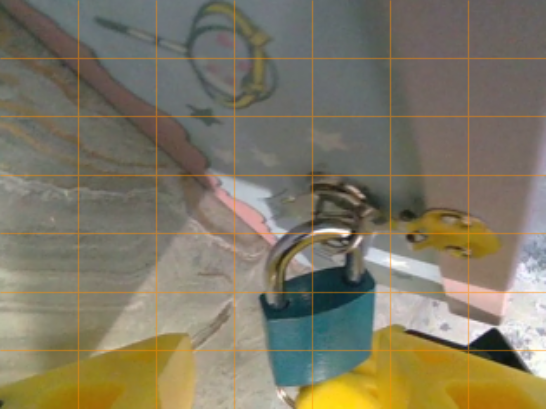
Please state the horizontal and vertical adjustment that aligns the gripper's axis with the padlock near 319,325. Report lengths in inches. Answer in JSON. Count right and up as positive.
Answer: {"right_in": 0.3, "up_in": 0.3}
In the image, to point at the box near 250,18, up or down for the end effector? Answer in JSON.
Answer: {"estimate": "up"}
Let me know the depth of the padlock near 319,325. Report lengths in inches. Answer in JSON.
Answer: {"estimate_in": 3.6}
